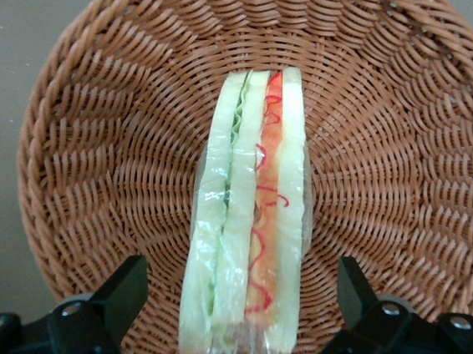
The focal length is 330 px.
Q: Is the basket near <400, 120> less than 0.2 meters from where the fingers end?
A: yep
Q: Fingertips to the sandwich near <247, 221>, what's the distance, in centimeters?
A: 3.2
